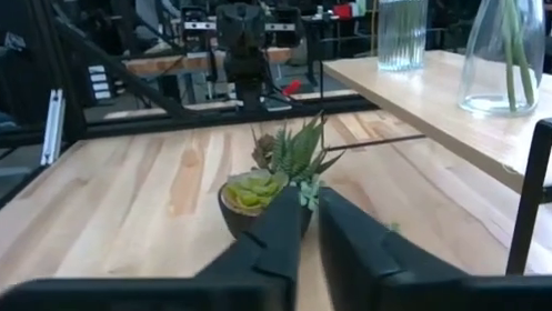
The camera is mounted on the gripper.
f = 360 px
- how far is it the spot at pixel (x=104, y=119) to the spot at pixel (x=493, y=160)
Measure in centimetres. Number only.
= 76.9
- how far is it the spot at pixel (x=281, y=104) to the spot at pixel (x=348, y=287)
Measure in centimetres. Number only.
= 70.3
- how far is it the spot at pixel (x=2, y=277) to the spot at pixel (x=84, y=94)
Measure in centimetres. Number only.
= 45.6
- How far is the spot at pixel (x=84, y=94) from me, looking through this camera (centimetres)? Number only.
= 74.1
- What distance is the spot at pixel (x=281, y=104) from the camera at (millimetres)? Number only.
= 767
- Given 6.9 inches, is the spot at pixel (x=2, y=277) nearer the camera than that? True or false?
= false
